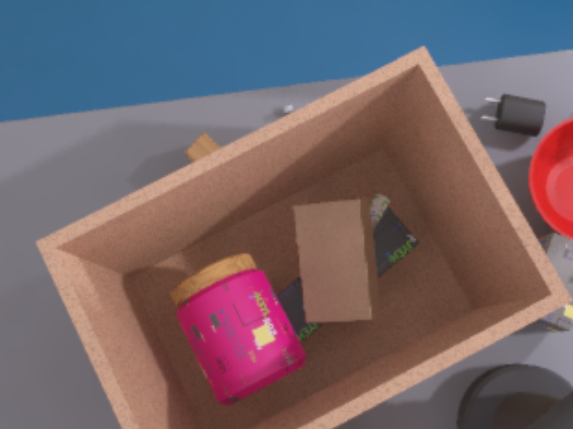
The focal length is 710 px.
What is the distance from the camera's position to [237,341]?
21.98 inches

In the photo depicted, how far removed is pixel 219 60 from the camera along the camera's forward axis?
1.677 m

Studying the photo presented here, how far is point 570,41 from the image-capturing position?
5.473 ft

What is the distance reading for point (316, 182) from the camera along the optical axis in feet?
2.308

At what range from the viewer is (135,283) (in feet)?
2.262

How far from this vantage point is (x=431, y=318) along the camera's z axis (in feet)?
2.224

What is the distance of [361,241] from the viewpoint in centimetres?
58.6

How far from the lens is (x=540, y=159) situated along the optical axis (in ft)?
2.245
